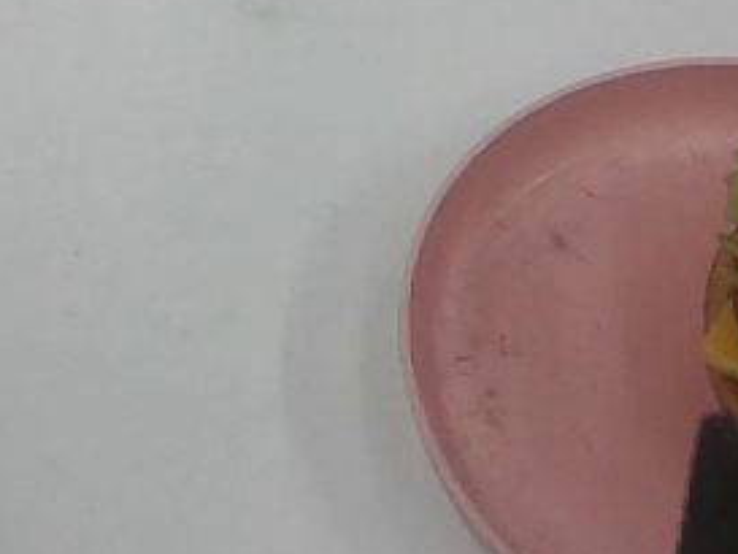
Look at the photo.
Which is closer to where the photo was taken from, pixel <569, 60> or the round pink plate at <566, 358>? round pink plate at <566, 358>
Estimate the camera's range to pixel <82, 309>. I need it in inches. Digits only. 16.4
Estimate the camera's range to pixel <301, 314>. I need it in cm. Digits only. 41.5
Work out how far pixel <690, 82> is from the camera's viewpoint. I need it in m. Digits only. 0.434
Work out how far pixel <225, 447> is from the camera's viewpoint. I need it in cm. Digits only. 38.9
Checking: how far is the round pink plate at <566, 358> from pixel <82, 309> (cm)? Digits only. 14.7
